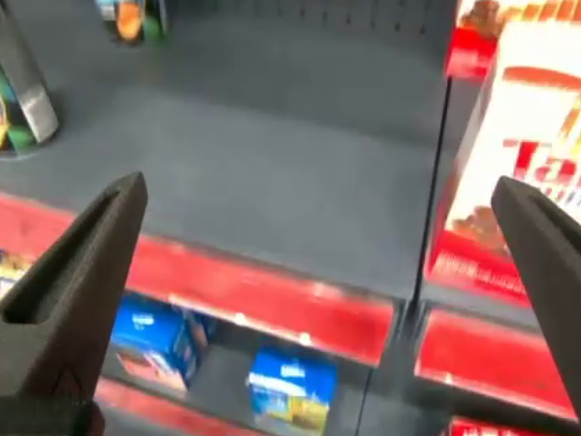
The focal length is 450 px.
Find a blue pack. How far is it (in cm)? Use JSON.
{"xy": [290, 381], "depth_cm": 50.7}
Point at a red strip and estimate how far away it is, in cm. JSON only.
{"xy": [290, 306], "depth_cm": 27.8}
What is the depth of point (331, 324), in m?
0.274
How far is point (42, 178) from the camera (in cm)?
33.2
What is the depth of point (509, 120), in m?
0.175
